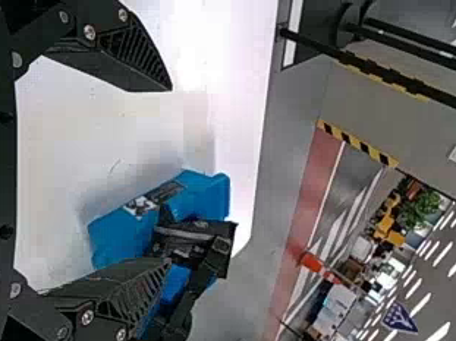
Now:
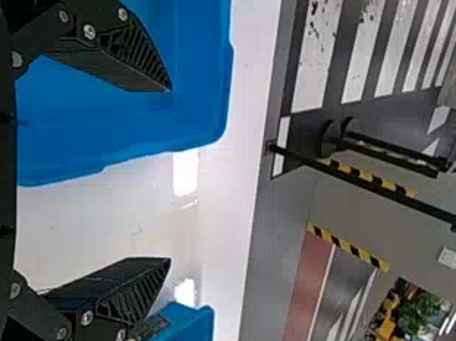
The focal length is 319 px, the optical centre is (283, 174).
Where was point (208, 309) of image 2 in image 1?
[224, 176]
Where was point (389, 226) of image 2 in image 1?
[402, 123]
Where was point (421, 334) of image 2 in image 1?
[417, 229]
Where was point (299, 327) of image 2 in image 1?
[306, 219]
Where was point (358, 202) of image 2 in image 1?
[372, 98]
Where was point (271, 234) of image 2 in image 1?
[281, 130]
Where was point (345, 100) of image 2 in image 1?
out of view
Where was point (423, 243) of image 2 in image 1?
[435, 141]
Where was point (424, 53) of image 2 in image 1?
out of view
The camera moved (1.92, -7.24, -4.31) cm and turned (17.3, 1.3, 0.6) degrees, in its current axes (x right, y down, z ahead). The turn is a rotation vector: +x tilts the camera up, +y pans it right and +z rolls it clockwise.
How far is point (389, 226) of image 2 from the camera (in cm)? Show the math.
In image 1: (402, 123)
Lens distortion: small
Corrected for the turn = (402, 123) rotated by (-17.3, -1.3, -0.6) degrees = (393, 219)
Parallax in y = 219 - 226 = -7 px, too small to triangulate
Depth ≈ 249.2 cm
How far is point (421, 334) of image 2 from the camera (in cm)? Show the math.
In image 1: (417, 229)
Lens distortion: small
Corrected for the turn = (417, 229) rotated by (-17.3, -1.3, -0.6) degrees = (423, 334)
Parallax in x = 423 - 421 = 2 px, too small to triangulate
Depth ≈ 1030.7 cm
